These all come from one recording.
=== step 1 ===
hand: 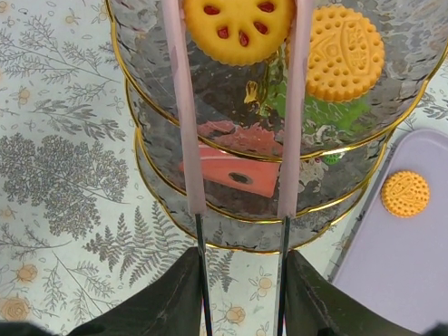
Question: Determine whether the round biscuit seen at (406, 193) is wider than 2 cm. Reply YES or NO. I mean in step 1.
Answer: YES

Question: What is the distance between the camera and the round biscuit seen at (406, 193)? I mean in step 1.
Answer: approximately 40.1 cm

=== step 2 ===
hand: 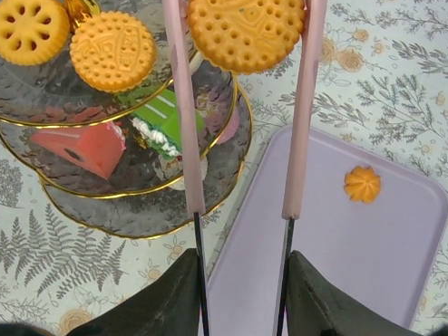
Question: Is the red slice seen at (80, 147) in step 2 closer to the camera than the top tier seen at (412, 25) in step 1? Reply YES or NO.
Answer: NO

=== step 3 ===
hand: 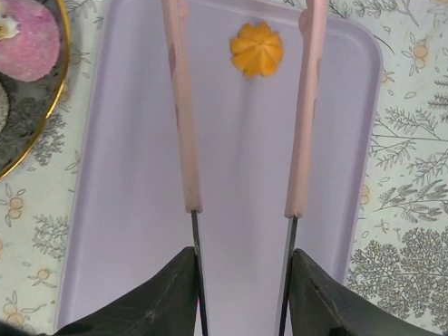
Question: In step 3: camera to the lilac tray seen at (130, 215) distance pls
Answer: approximately 30.8 cm

